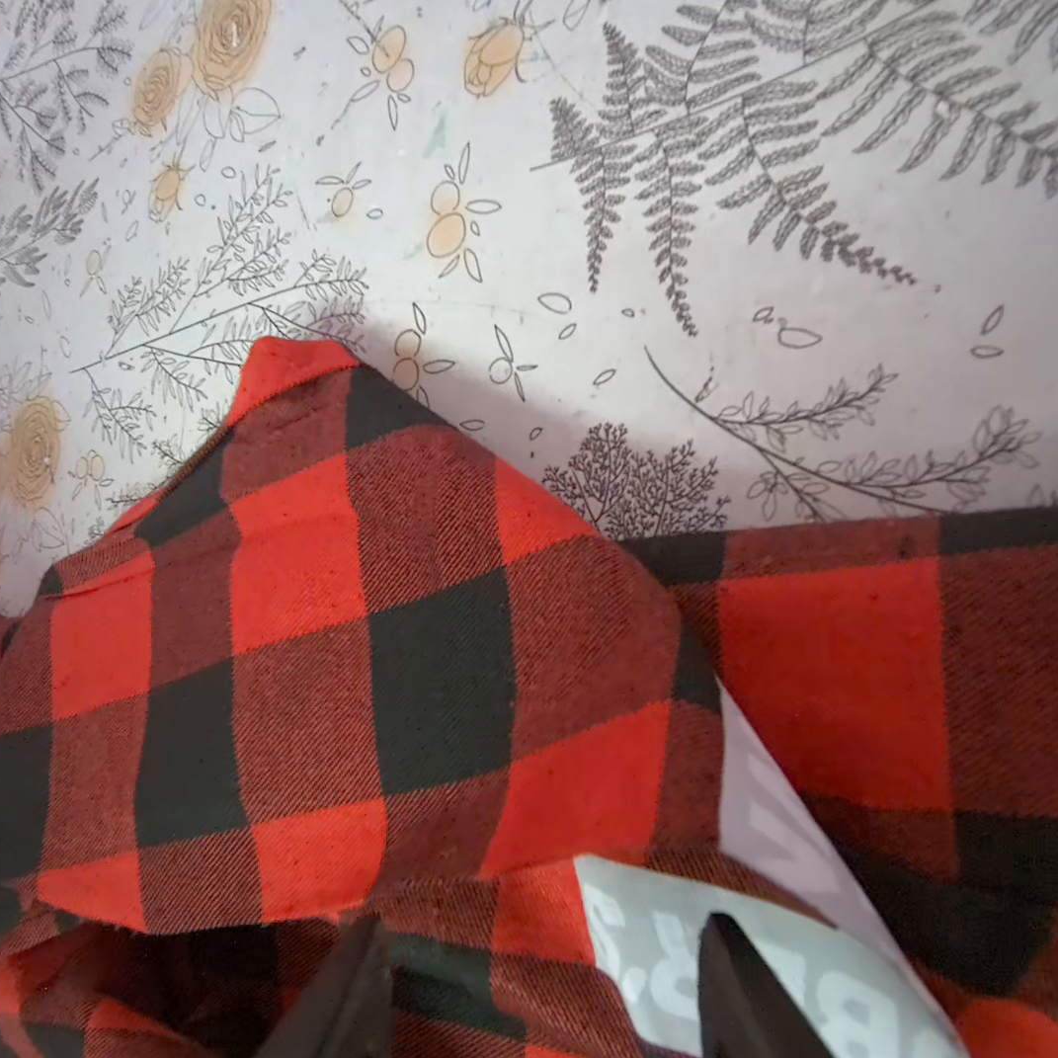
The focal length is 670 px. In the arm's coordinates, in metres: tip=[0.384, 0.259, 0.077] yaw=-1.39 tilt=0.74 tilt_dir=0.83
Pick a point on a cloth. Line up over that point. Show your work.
Cloth: pixel (377, 669)
Going straight down, the gripper lands at: (623, 882)
Gap right in the picture ~ -0.056 m
Gap up in the picture ~ 0.037 m
Picture right, in the arm's axes = (cos(yaw), sin(yaw)) = (cos(-1.39), sin(-1.39)) = (0.180, -0.984)
Picture up, in the arm's axes = (-sin(yaw), cos(yaw)) = (0.984, 0.180)
Move = gap right * picture right + gap up * picture up = -0.056 * (0.180, -0.984) + 0.037 * (0.984, 0.180) = (0.026, 0.062) m
Goal = tip + move = (0.384, 0.259) + (0.026, 0.062) = (0.410, 0.321) m
Distance to move = sqrt(0.026**2 + 0.062**2) = 0.067 m
Lined up to begin with (within 0.02 m)? 0.067 >= 0.02, so no
